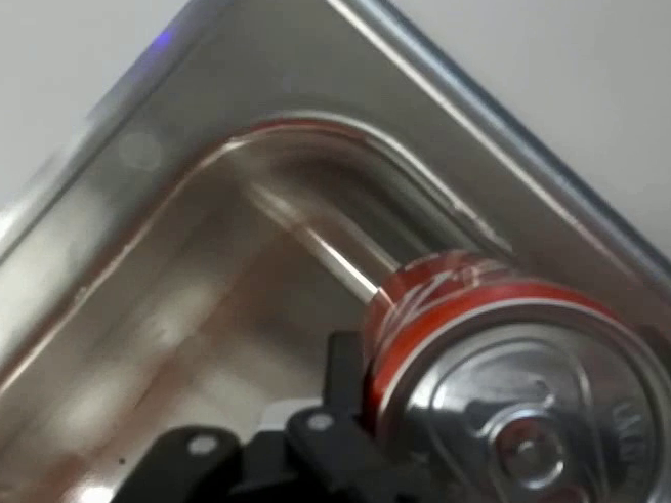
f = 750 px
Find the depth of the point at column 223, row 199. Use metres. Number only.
0.235
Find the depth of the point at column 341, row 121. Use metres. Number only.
0.233
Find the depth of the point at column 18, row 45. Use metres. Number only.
0.236
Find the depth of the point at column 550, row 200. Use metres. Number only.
0.232
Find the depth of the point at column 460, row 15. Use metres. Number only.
0.234
